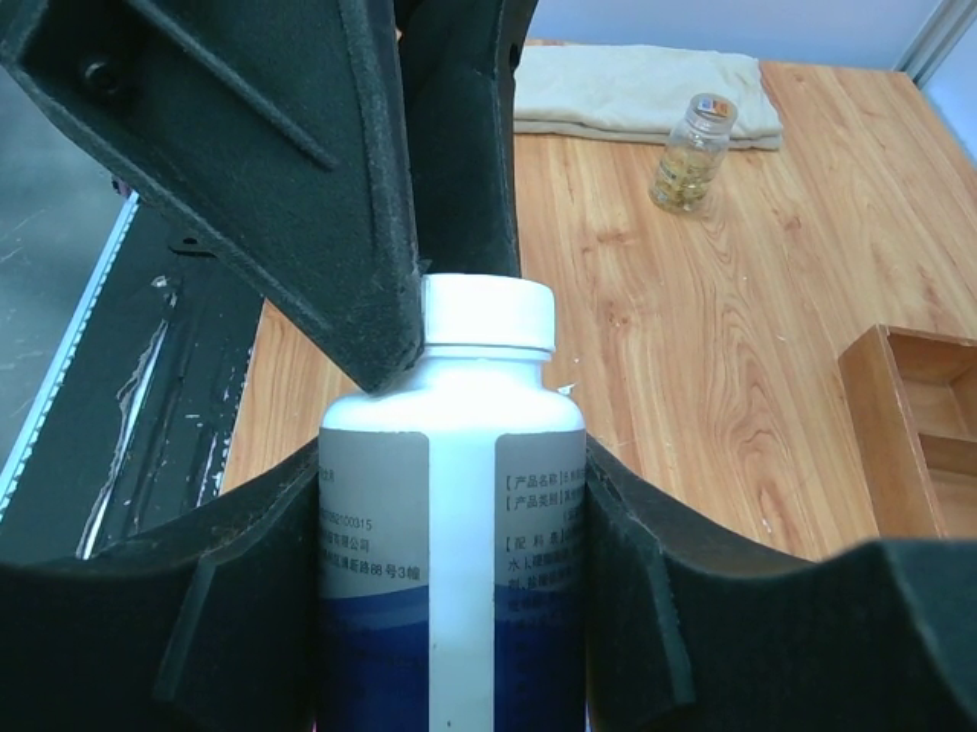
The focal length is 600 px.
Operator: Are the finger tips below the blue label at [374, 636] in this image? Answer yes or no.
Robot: No.
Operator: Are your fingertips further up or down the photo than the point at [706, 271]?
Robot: In the photo, the fingertips appear further down.
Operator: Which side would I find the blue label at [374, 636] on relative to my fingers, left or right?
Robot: The side of the gripper that the blue label at [374, 636] is on is the left.
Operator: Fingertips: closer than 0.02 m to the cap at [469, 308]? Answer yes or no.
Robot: no
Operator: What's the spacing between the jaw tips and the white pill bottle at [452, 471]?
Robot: The gap between the jaw tips and the white pill bottle at [452, 471] is about 2.3 in.
